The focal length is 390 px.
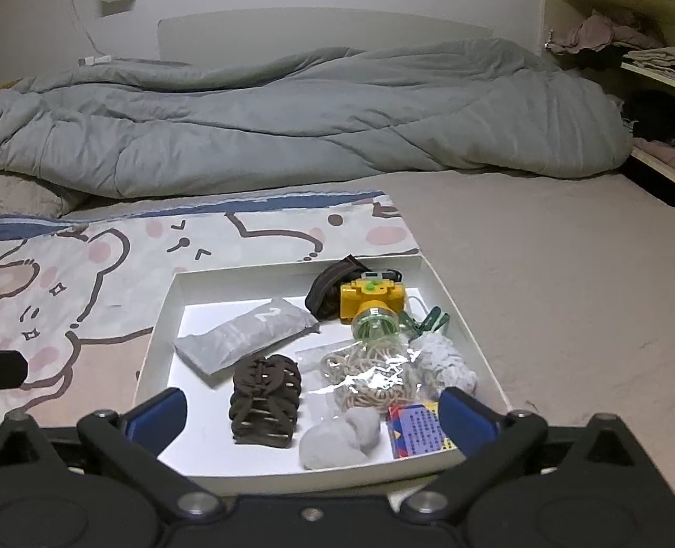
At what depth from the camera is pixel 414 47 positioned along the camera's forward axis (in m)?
1.029

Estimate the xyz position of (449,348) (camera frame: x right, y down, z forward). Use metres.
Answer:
(0.109, 0.071, 0.363)

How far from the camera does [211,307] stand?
0.474 m

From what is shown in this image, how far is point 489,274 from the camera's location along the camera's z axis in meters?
0.566

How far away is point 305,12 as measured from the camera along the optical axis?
1069 mm

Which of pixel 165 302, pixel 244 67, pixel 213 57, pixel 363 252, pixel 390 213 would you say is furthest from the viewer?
pixel 213 57

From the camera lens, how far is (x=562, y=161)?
2.883 ft

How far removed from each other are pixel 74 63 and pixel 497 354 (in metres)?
1.464

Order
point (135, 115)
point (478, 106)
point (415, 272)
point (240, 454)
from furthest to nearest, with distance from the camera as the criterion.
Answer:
point (478, 106)
point (135, 115)
point (415, 272)
point (240, 454)

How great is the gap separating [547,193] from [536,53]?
853 mm

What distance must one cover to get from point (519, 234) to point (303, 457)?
573mm

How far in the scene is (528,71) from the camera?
1044 mm

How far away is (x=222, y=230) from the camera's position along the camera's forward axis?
1.986ft

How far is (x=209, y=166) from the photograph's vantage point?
765 mm

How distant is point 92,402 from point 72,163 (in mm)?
593

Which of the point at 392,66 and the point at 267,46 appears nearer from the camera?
the point at 392,66

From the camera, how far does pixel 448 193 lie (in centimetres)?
79.5

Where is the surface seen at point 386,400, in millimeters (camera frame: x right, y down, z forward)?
(45, 113, 339)

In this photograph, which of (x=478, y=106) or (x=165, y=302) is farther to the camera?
(x=478, y=106)

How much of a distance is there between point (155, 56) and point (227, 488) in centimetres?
131.7

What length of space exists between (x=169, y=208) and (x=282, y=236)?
0.926 feet

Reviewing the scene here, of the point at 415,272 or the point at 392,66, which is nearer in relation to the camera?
the point at 415,272

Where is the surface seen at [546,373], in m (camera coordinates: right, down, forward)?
(0.248, 0.113, 0.404)
